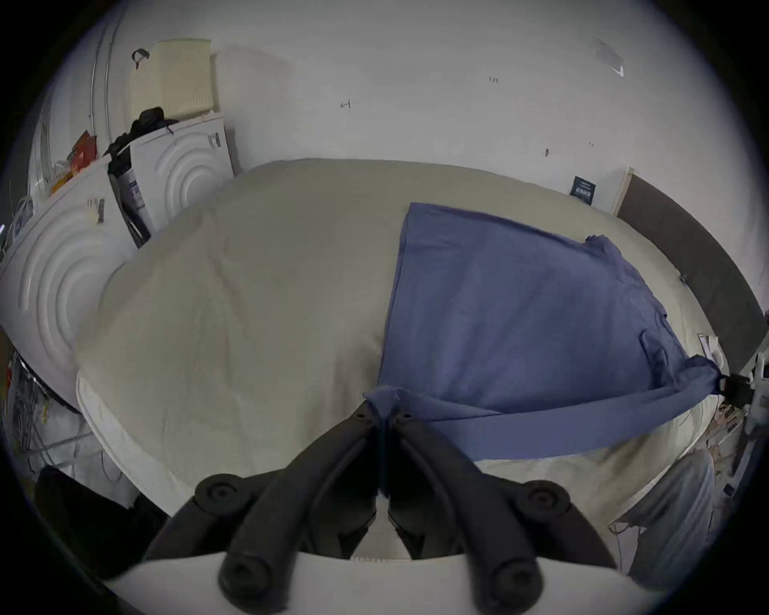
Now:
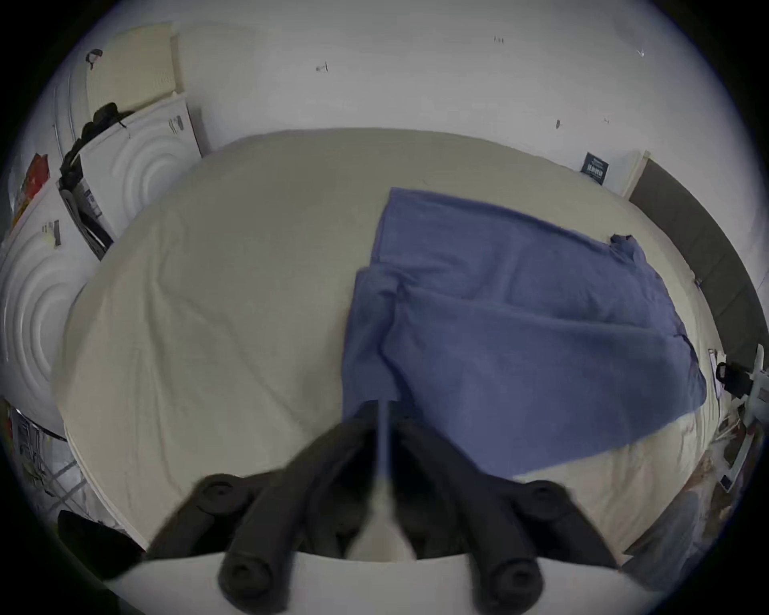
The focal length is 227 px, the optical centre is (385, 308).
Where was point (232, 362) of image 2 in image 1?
[305, 294]
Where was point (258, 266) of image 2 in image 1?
[319, 243]
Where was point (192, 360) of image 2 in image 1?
[268, 295]
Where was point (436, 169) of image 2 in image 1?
[442, 193]
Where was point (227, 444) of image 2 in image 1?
[299, 342]
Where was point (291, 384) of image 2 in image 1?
[354, 303]
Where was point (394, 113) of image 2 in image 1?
[405, 148]
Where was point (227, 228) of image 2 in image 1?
[285, 222]
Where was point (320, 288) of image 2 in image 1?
[368, 256]
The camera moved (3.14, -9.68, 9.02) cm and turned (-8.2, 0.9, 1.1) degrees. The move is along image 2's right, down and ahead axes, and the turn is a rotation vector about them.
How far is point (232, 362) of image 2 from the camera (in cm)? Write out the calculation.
Same point in image 1: (305, 294)
Lens distortion: too large to triangulate
Estimated depth: about 16.1 cm
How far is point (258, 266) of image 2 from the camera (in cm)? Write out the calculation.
Same point in image 1: (319, 243)
Lens distortion: too large to triangulate
Estimated depth: about 22.3 cm
